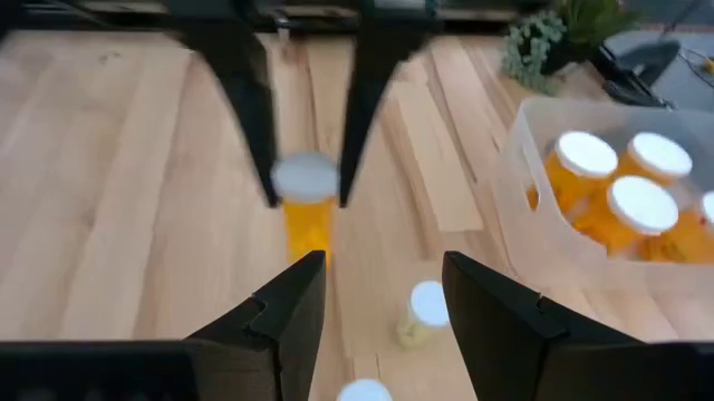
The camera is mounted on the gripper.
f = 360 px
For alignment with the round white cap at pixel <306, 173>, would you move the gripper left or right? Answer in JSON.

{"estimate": "left"}

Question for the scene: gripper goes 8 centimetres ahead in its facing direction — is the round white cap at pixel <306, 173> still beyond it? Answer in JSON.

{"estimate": false}

